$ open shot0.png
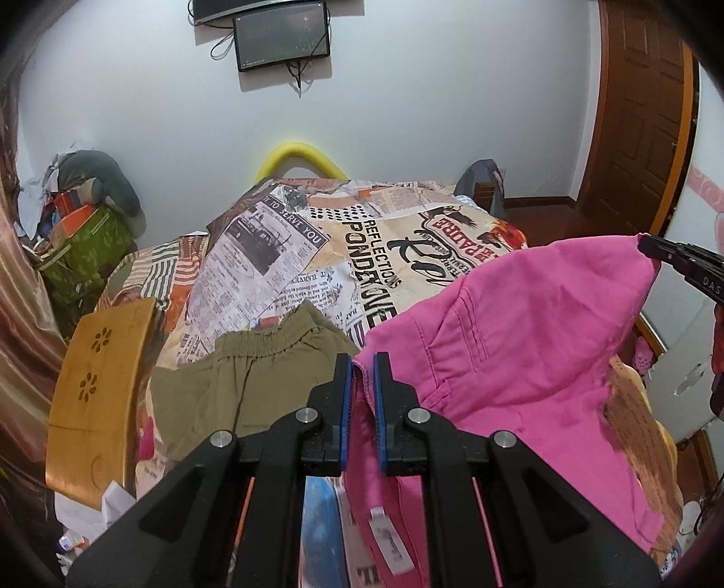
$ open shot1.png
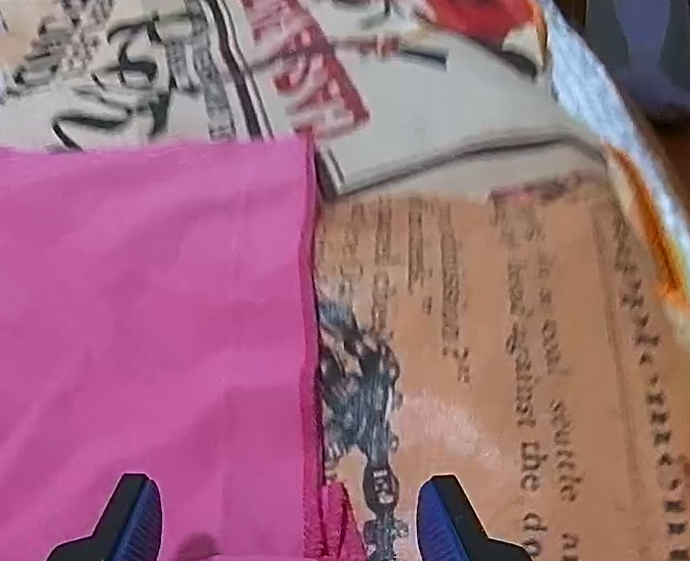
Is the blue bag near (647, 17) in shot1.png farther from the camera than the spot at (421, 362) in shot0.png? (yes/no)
Yes
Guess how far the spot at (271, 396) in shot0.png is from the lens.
34.7 centimetres
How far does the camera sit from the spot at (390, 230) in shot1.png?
21.9 centimetres
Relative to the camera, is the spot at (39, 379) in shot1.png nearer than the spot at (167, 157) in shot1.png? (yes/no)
Yes
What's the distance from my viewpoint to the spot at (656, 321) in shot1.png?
20.0 centimetres
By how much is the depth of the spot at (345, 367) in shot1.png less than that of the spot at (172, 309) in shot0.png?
43.9 centimetres
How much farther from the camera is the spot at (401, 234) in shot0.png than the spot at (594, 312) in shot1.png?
36.7 centimetres
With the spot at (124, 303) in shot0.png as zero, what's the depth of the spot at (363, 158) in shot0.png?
75.9 centimetres
